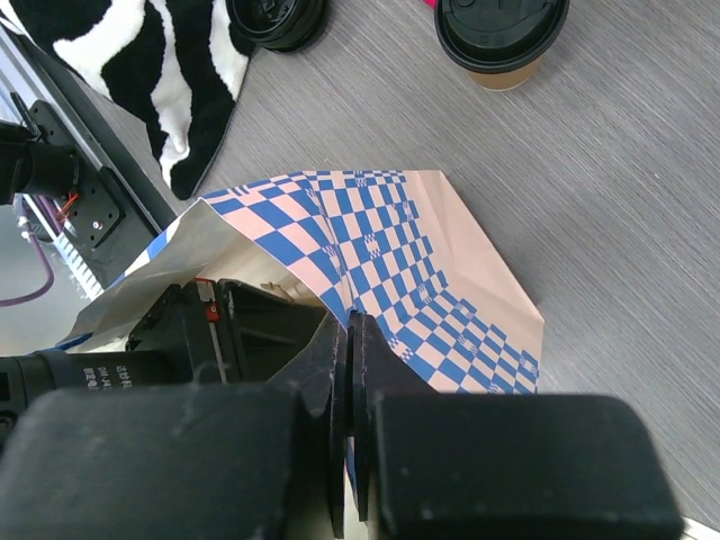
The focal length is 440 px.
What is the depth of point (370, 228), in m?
0.20
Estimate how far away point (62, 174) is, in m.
0.52
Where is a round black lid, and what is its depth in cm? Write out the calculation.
Position in the image: (496, 36)
Opposite edges: (440, 36), (556, 36)
Apparent span = 556 − 440 = 116 px
True span ≈ 7.7 cm
Distance = focal length × true span / apparent span = 440 × 7.7 / 116 = 29.2 cm
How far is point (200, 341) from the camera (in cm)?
16.3
